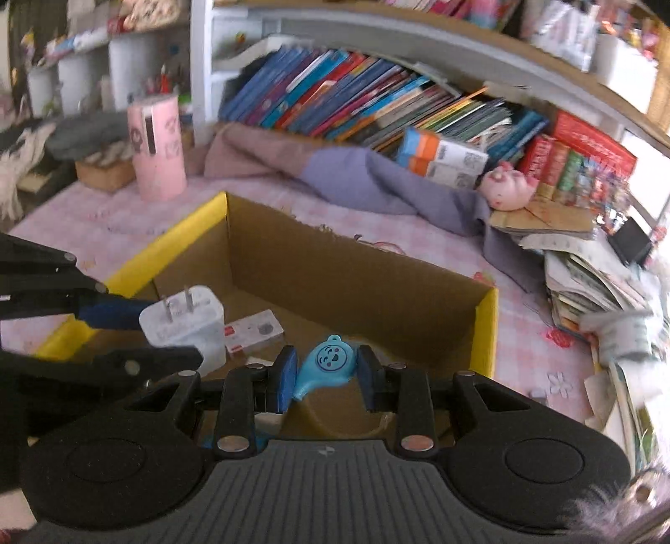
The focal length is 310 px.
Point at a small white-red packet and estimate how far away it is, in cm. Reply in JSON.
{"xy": [253, 331], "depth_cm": 27.9}
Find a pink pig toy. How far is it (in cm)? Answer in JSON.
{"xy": [507, 188], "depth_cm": 42.1}
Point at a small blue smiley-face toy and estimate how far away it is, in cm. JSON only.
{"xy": [329, 366], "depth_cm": 13.0}
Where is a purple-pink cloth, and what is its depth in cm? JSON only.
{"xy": [377, 180], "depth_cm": 48.3}
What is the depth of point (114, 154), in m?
0.479
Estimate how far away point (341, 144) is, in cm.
58.4
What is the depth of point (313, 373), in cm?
12.8
